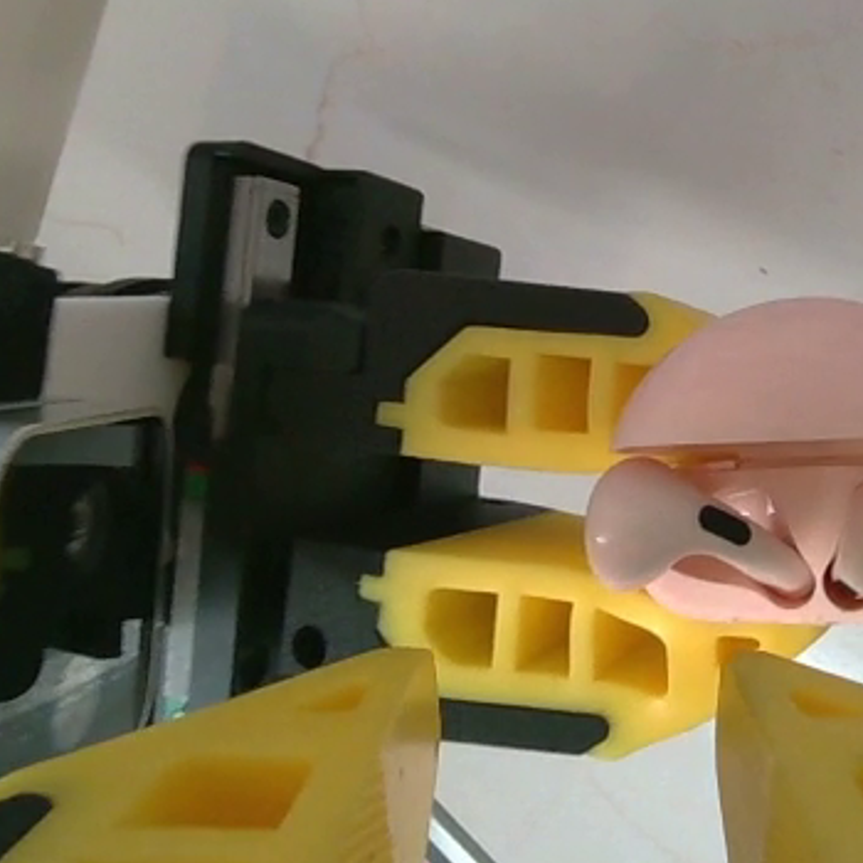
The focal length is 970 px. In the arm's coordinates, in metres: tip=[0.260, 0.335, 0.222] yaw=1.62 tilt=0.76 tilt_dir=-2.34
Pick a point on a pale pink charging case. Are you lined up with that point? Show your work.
Pale pink charging case: pixel (802, 415)
Spot straight below the gripper: (695, 642)
Error right in the image ≈ 0.014 m
Error up in the image ≈ 0.027 m
Image right, in the arm's axes = (cos(yaw), sin(yaw)) = (cos(1.62), sin(1.62)) = (-0.049, 0.999)
Image up, in the arm's axes = (-sin(yaw), cos(yaw)) = (-0.999, -0.049)
Move = error right · image right + error up · image up = 0.014 · (-0.049, 0.999) + 0.027 · (-0.999, -0.049) = (-0.028, 0.013) m
Goal = tip + move = (0.260, 0.335) + (-0.028, 0.013) = (0.232, 0.348) m
Length of the move = √((-0.028)² + 0.013²) = 0.031 m
Lined up (within 0.02 m)? 0.031 ≥ 0.02, so no
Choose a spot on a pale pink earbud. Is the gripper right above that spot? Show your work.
Pale pink earbud: pixel (649, 521)
Spot straight below the gripper: (695, 642)
Error right in the image ≈ -0.001 m
Error up in the image ≈ 0.015 m
Image right, in the arm's axes = (cos(yaw), sin(yaw)) = (cos(1.62), sin(1.62)) = (-0.049, 0.999)
Image up, in the arm's axes = (-sin(yaw), cos(yaw)) = (-0.999, -0.049)
Move = error right · image right + error up · image up = -0.001 · (-0.049, 0.999) + 0.015 · (-0.999, -0.049) = (-0.015, -0.002) m
Goal = tip + move = (0.260, 0.335) + (-0.015, -0.002) = (0.245, 0.333) m
Length of the move = √((-0.015)² + (-0.002)²) = 0.015 m
Lined up (within 0.02 m)? 0.015 < 0.02, so yes
